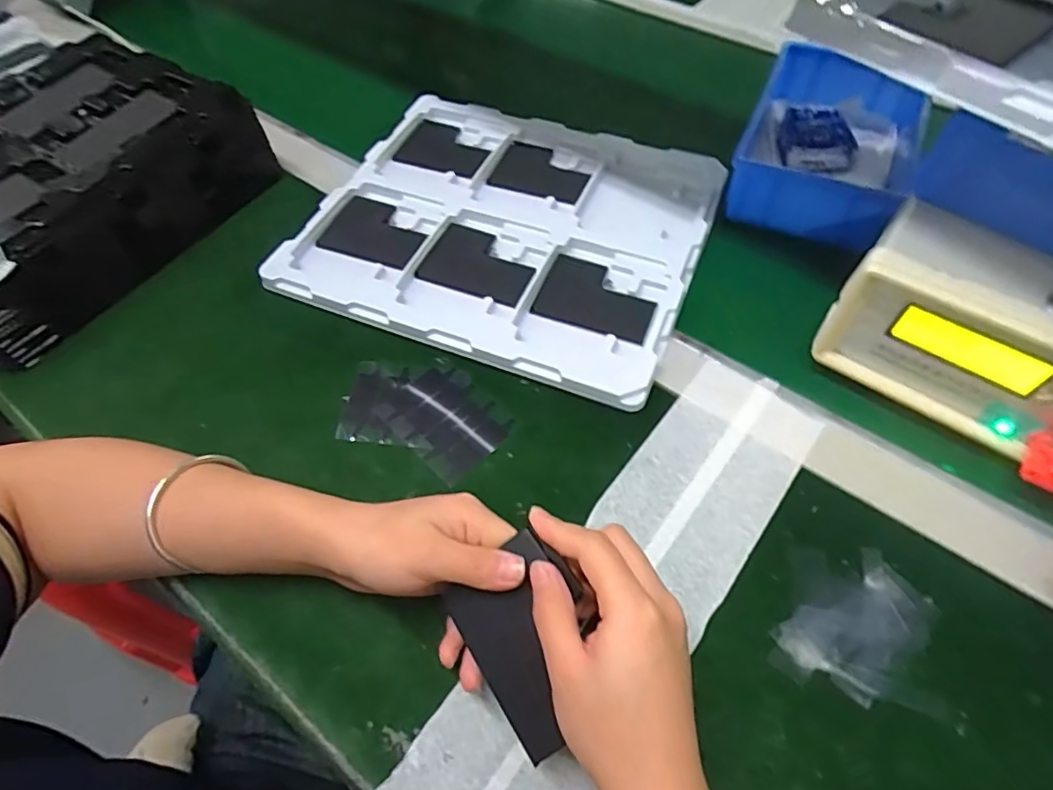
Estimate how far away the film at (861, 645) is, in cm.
31.9
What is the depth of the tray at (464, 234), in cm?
49.3
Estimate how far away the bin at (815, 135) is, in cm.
49.7
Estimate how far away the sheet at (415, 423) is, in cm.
40.4
